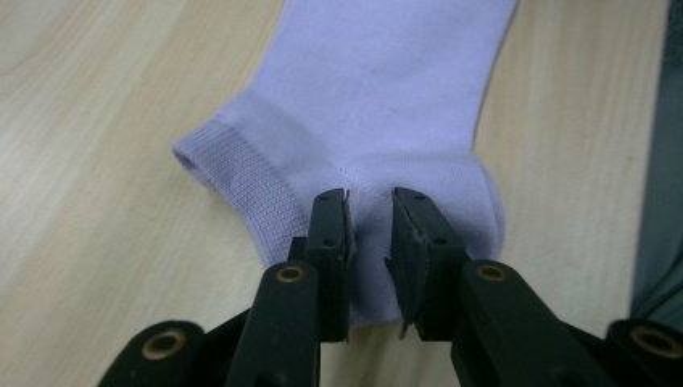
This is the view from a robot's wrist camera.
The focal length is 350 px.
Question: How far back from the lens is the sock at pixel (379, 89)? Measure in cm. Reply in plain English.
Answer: About 12.2 cm from the camera.

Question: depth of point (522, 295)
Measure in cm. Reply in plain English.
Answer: Estimated at 6.0 cm.

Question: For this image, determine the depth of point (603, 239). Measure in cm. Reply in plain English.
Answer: I'd estimate 11.2 cm.

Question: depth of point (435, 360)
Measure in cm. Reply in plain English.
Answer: The camera is 10.5 cm from point (435, 360).

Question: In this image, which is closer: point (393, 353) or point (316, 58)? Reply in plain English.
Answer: Closer: point (393, 353)

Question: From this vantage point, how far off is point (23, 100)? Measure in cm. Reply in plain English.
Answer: Depth: 14.4 cm.

